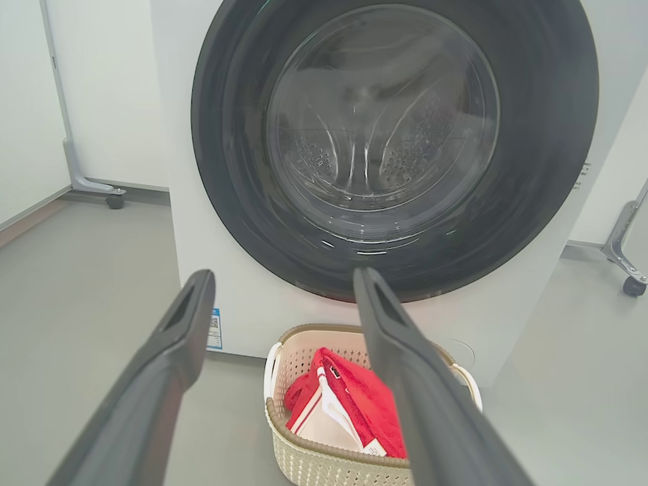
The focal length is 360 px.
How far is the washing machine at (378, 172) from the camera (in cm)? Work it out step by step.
Physical span ≈ 57.0 cm
Opposite edges: (169, 172), (597, 172)
Apparent span = 597 - 169 = 428 px
Distance from the camera = focal length · physical span / apparent span = 360 · 57.0 / 428 = 47.9 cm
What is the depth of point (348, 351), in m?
0.582
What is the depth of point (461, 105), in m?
0.447
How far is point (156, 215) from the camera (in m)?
1.092
